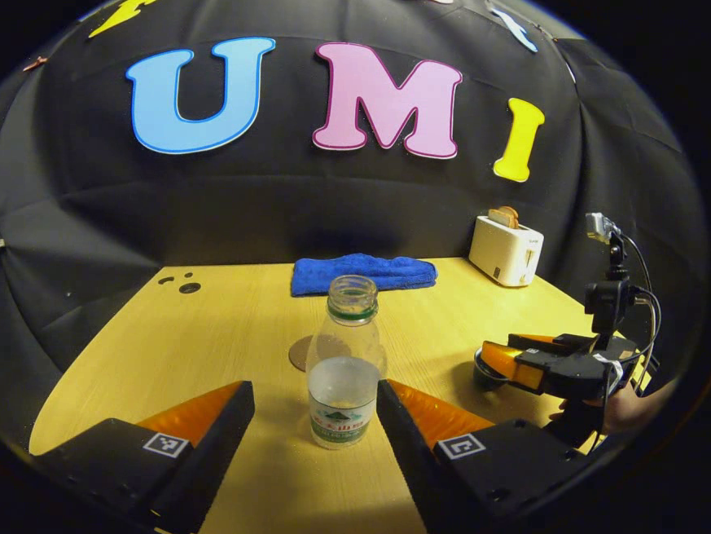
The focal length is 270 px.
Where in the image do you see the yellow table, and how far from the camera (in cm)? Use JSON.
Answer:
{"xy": [180, 350], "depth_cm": 34.3}

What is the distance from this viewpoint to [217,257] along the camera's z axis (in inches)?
24.16

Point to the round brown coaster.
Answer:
[300,352]

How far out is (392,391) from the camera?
0.447ft

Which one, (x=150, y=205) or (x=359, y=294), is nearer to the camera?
(x=359, y=294)

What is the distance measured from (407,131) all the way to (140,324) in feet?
2.425

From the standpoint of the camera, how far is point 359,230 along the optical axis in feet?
2.165

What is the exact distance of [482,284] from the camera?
0.670 meters

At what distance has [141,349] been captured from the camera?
31.8 centimetres

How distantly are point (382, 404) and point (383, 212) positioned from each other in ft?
1.850

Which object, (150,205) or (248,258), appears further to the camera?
(248,258)

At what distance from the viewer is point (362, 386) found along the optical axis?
0.170 meters

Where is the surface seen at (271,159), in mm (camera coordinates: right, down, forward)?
(-169, -258, 493)

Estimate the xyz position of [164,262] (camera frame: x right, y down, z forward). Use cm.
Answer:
(-50.4, -1.5, 57.1)

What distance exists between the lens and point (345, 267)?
2.110ft

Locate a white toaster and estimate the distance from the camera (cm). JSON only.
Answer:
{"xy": [506, 249], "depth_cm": 63.2}

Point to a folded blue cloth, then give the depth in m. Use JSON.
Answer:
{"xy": [365, 267], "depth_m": 0.642}

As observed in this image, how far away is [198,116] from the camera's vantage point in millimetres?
376

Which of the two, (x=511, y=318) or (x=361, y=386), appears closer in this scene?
(x=361, y=386)

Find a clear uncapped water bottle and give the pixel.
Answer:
[344, 359]

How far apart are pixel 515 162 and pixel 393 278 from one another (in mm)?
564

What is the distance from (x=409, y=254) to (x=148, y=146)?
737 millimetres
